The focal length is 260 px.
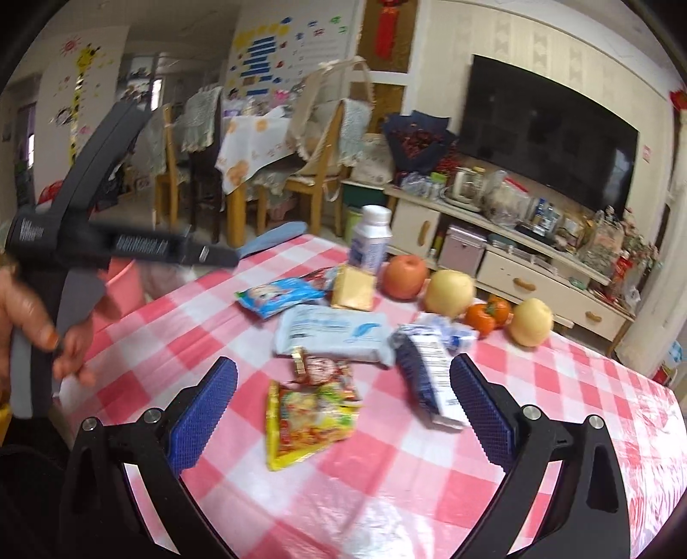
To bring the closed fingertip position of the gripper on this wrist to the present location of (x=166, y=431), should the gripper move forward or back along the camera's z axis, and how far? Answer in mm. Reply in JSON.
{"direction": "back", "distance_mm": 72}

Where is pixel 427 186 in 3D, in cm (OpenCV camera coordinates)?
(44.3, -52.7, 131.0)

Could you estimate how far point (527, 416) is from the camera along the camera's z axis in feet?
0.200

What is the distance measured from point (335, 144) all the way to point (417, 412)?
52.65 inches

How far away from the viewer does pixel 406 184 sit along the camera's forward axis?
134.1 centimetres

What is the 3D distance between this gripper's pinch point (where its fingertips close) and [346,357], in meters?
0.172

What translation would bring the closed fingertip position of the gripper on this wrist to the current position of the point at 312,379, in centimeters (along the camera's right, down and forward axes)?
(-3.3, 5.5, 11.2)

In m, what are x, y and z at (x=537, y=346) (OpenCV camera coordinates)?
(0.343, 0.110, 0.371)

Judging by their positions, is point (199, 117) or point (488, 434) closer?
point (488, 434)

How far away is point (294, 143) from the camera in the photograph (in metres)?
1.293

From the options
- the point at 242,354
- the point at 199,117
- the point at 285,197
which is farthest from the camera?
the point at 285,197

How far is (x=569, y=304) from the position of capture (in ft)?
3.598

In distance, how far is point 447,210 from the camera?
4.257 ft

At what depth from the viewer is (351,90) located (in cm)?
151.4

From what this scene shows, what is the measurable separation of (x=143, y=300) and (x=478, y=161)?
170.7cm

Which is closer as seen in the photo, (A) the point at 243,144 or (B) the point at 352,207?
(A) the point at 243,144

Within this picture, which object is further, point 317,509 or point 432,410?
point 432,410

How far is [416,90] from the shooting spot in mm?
1332

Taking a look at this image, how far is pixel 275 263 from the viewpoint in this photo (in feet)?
1.562

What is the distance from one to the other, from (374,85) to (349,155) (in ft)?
2.174

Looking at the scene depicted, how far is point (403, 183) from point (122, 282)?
1.349m

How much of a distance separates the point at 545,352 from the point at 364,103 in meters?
1.775

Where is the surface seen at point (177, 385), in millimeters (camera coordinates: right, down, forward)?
(-177, 105, 222)

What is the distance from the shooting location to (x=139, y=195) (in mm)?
2328

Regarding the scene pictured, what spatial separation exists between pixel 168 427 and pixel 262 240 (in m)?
0.492

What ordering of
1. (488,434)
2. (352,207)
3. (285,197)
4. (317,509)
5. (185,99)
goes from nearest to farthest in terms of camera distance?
(488,434) → (317,509) → (352,207) → (285,197) → (185,99)

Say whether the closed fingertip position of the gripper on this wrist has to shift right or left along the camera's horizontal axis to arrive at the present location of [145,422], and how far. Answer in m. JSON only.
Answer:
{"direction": "left", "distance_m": 0.064}
